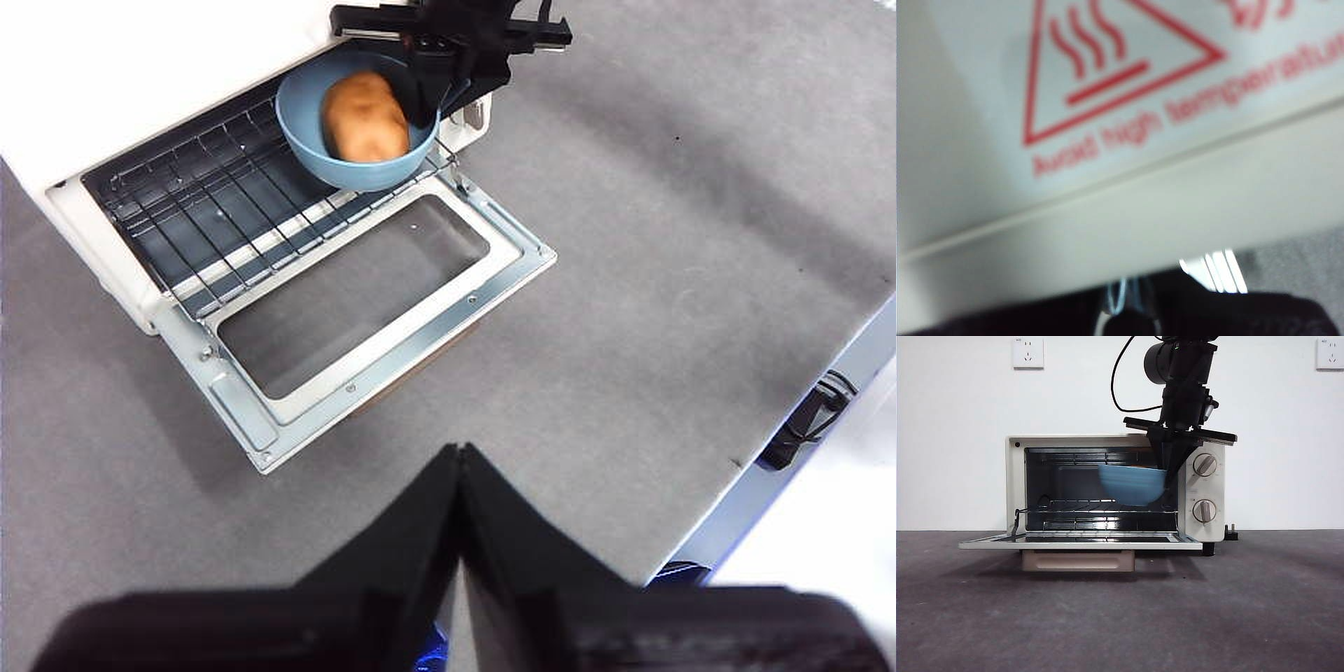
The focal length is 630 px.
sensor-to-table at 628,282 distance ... 22.8 inches.
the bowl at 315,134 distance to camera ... 19.5 inches.
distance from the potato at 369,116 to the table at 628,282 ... 10.7 inches.
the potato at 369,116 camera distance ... 18.4 inches.
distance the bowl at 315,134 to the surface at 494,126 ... 9.3 inches.
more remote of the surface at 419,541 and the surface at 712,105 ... The surface at 712,105.
